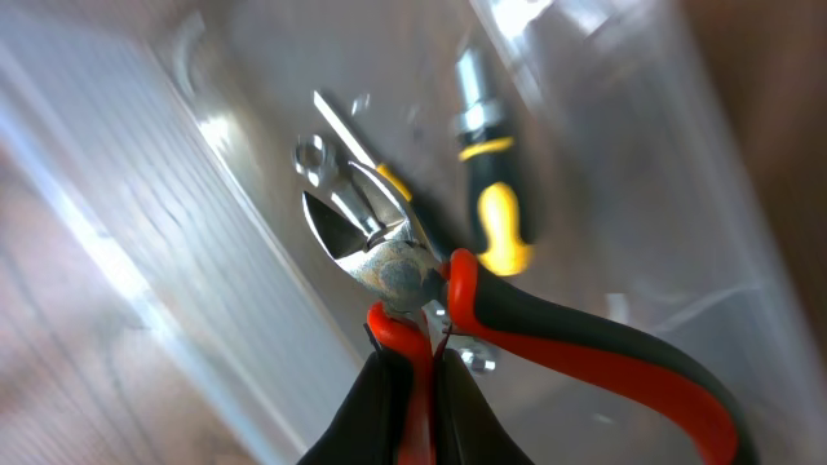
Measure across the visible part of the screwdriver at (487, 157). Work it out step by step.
True span ~ 12.1 cm
Edges: (469, 48), (507, 274)
Span in the image = sqrt((507 - 469)**2 + (274 - 48)**2) = 229 px
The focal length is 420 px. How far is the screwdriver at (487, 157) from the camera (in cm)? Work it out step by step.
Distance from the camera = focal length * true span / span in the image = 420 * 12.1 / 229 = 22.2 cm
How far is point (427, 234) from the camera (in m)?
0.236
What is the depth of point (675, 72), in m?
0.226
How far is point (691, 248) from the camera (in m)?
0.248
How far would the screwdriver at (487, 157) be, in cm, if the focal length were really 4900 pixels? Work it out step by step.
Distance from the camera = focal length * true span / span in the image = 4900 * 12.1 / 229 = 258.9 cm
